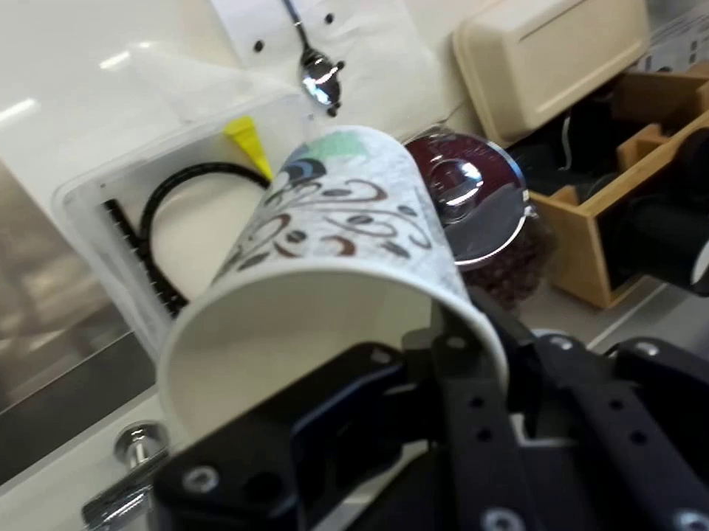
Along the camera's viewing axis, point 261,271 is 120 mm out.
Along the camera's viewing axis, point 94,157 is 470 mm out.
Point 566,416 lies at a distance from the cup at pixel 345,214 of about 71 mm.
The cup at pixel 345,214 has a depth from the camera of 140 mm.
The estimated distance from point 281,77 to point 104,172 is 182 mm.
distance from point 155,300 to point 94,157 is roughly 136 mm
The camera sees point 155,300 at a depth of 503 mm.
The distance from the camera to point 104,172 is 474 mm.
